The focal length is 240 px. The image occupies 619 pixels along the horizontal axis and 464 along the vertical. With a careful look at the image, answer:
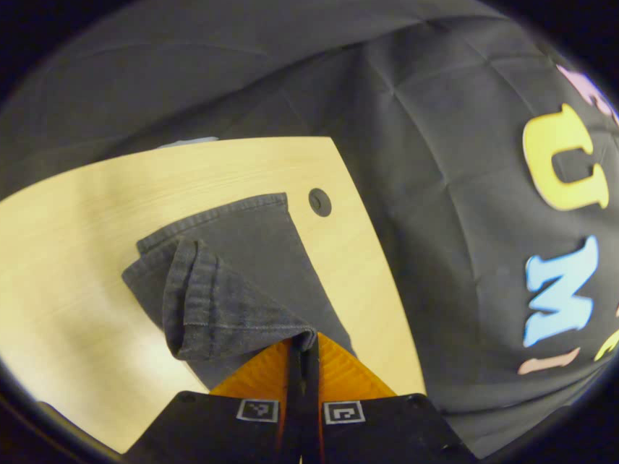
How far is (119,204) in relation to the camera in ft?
0.631

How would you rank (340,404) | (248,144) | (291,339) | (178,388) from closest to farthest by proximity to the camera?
(340,404) < (291,339) < (178,388) < (248,144)

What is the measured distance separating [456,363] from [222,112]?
1422mm

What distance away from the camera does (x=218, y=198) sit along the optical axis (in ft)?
0.950

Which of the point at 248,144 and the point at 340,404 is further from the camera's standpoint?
the point at 248,144

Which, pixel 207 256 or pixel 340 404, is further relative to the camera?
pixel 207 256

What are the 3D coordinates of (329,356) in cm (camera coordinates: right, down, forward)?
(1.1, 7.5, 10.5)

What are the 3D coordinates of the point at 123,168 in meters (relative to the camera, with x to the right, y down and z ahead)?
(-0.227, -0.092, 0.202)

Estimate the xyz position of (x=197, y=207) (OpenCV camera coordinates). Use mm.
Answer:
(-141, -35, 263)

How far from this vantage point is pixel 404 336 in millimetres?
526

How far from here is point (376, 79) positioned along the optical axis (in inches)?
23.70

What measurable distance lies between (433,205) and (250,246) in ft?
1.830

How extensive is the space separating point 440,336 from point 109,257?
0.887 metres

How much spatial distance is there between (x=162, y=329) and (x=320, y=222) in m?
0.323

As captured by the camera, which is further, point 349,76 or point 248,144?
point 349,76

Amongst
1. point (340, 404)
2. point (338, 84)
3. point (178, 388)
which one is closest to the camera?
point (340, 404)

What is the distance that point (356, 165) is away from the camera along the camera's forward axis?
2.468 ft

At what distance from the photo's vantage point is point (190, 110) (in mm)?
655

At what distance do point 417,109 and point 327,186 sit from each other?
45.1 cm

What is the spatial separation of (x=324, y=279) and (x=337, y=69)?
842 millimetres

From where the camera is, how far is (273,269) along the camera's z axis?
30.7cm

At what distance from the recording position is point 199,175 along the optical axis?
0.913ft

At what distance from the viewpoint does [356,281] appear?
0.442 meters
